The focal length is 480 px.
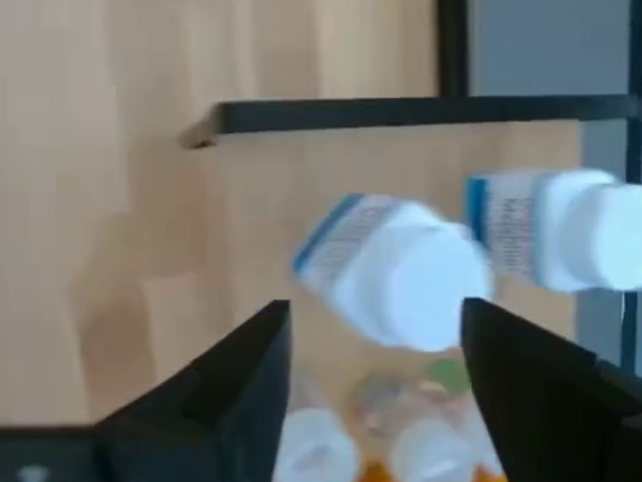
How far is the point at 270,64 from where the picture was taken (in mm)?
348

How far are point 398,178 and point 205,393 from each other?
0.590 ft

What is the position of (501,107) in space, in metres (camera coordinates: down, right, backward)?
(-0.058, 0.078, -0.205)

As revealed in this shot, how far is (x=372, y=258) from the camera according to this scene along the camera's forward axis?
15.6 centimetres

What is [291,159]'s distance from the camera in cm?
21.3

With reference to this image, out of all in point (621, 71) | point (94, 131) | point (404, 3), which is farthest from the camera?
point (621, 71)

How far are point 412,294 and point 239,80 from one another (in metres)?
0.248

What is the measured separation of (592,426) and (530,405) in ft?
0.050

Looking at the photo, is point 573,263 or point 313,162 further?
point 313,162

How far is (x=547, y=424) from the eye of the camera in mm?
72

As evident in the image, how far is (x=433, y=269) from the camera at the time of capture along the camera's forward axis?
153mm

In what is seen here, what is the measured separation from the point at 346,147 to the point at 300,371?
107 millimetres

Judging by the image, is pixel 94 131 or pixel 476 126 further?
pixel 94 131

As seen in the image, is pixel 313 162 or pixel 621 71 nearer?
pixel 313 162

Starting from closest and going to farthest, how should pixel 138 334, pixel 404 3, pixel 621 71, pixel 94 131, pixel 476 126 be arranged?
pixel 476 126 → pixel 94 131 → pixel 138 334 → pixel 404 3 → pixel 621 71

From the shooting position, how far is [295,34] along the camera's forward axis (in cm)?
35.0

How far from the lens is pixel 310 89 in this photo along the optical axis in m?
0.358

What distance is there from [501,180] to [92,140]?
25.8 centimetres

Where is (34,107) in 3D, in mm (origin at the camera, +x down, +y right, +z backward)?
(-85, -182, -307)

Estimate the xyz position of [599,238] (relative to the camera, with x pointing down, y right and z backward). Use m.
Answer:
(-0.001, 0.099, -0.167)

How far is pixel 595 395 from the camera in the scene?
65mm

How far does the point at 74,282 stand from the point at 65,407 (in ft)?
0.292

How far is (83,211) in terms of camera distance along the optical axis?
324 mm
